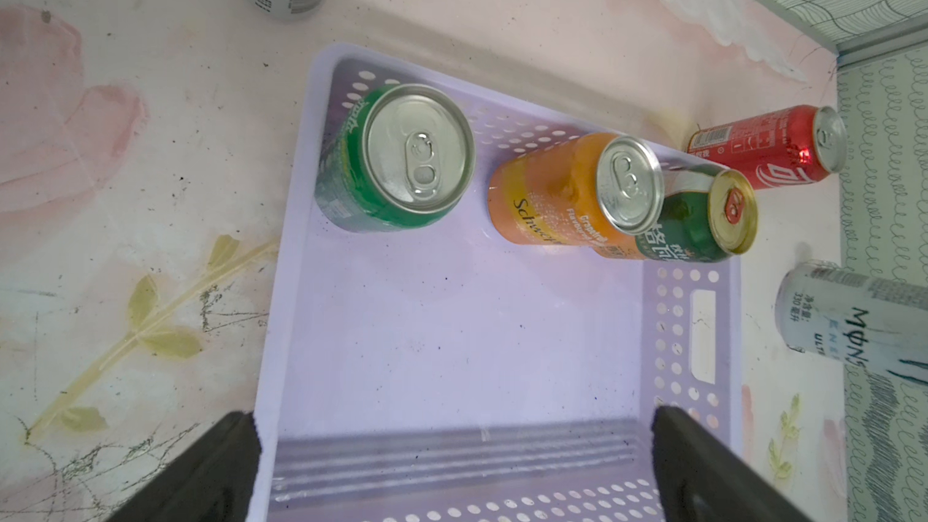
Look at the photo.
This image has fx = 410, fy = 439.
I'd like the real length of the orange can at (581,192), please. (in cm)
around 11.8 centimetres
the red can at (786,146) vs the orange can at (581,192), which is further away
the red can
